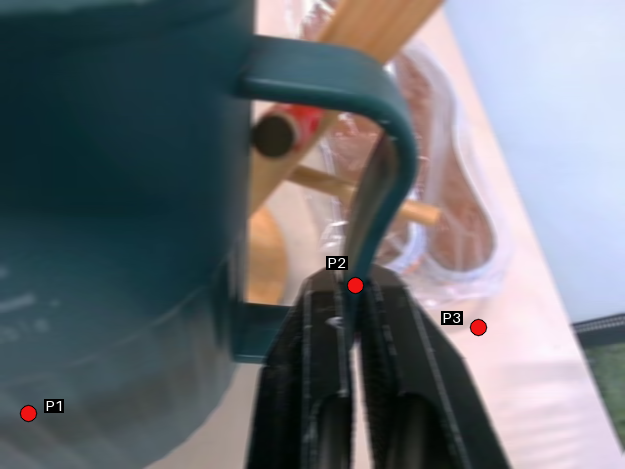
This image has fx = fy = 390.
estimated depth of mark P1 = 0.075 m
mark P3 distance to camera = 0.311 m
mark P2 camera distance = 0.081 m
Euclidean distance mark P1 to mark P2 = 0.070 m
